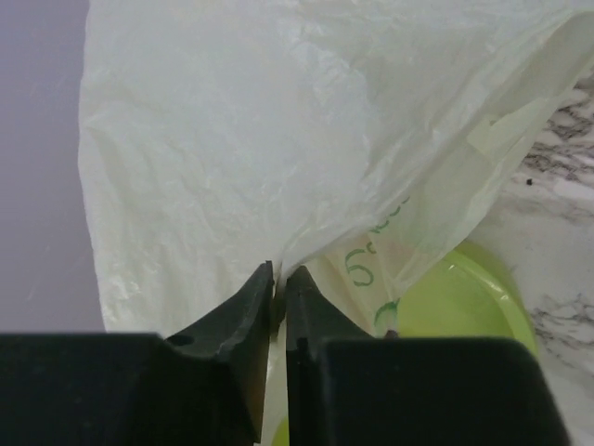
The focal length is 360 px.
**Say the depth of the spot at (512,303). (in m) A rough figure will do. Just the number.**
0.18

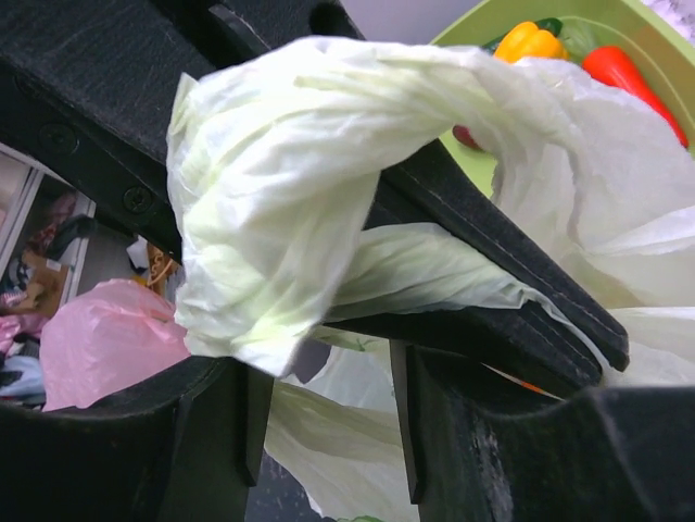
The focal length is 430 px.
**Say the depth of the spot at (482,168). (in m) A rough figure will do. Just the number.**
0.53

